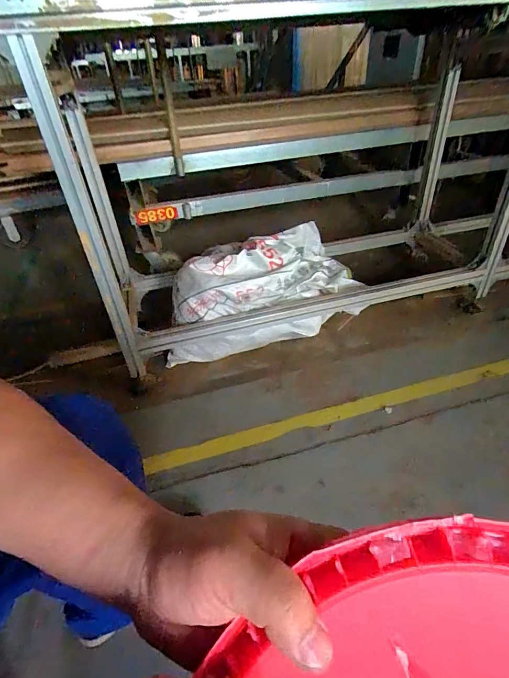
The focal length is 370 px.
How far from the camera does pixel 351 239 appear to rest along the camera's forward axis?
1281 millimetres

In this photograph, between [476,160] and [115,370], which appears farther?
[476,160]

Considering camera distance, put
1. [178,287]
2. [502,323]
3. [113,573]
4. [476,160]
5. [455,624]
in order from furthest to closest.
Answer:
[476,160] → [502,323] → [178,287] → [113,573] → [455,624]

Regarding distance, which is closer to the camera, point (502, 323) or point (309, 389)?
point (309, 389)

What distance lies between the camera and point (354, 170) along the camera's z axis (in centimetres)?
122.0

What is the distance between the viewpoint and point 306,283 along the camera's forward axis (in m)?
1.012

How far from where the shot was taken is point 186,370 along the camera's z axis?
42.74 inches

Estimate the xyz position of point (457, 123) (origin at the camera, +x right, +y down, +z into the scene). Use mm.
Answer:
(633, -672, 1160)

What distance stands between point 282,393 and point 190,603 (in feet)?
2.699

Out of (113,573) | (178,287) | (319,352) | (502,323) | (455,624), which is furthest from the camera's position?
(502,323)

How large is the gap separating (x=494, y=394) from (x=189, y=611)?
96.0 cm

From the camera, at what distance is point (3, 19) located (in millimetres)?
547

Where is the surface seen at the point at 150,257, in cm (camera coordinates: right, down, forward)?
(-37.9, -29.5, 135.0)

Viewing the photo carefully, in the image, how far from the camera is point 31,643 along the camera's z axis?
0.632m

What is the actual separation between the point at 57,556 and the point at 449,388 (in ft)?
3.044

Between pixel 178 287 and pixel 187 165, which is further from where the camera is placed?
pixel 187 165

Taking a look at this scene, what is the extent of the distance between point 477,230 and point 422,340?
1.533 ft

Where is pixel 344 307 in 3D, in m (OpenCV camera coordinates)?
(0.244, -0.086, 1.013)

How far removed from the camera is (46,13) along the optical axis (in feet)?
1.800

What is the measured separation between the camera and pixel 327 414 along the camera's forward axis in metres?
0.915

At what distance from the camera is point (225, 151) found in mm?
1073

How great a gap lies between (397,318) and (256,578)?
3.714 feet

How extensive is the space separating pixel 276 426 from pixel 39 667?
60.0cm
